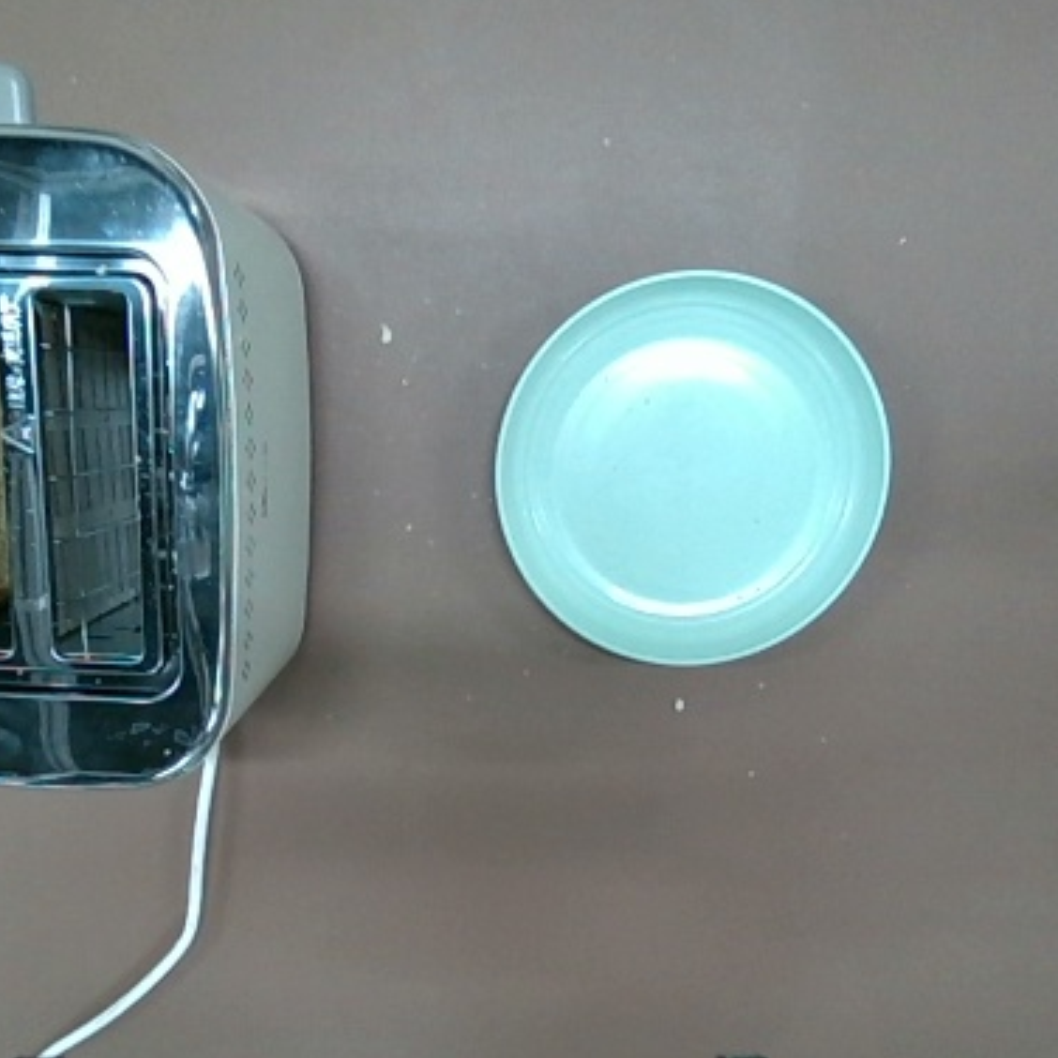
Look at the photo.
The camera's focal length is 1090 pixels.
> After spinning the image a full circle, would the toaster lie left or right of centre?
left
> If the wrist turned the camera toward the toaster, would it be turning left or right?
left
